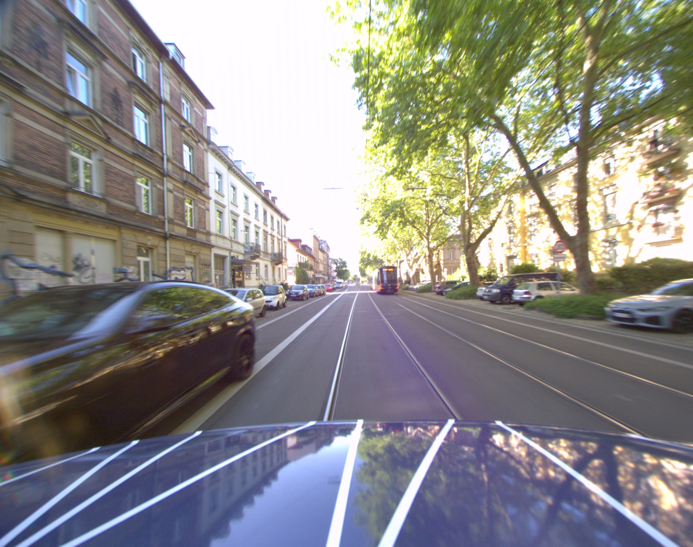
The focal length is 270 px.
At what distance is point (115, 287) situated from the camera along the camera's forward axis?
1323 centimetres

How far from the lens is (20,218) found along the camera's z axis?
380 inches

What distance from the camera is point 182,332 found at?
3251 millimetres

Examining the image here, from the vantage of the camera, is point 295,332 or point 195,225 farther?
point 195,225

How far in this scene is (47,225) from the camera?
412 inches

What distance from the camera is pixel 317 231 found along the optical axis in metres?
79.5

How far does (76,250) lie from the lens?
11703 millimetres

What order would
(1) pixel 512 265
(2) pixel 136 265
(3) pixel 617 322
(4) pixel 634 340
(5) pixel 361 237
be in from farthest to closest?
(5) pixel 361 237, (1) pixel 512 265, (2) pixel 136 265, (3) pixel 617 322, (4) pixel 634 340

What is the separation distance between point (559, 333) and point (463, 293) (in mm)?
14345

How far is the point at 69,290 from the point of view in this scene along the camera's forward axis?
36.4 feet

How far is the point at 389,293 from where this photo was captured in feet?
98.4

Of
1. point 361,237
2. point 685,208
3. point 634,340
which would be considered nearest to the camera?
point 634,340

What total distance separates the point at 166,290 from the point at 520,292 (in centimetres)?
2030

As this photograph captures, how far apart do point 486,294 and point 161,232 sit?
20.2 m

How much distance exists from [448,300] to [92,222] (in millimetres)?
22961

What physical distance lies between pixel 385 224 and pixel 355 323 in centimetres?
2276

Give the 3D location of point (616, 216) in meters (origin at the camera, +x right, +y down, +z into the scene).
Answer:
(22.08, -4.66, 20.98)

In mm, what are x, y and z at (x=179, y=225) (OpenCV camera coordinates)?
(-10286, -2935, 17520)

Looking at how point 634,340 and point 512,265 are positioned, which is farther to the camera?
point 512,265

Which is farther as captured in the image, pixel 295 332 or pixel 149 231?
pixel 149 231

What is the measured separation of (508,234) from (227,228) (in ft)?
110

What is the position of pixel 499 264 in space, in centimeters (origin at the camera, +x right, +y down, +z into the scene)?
(2254, -132, 3815)

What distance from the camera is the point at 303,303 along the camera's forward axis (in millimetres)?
23293
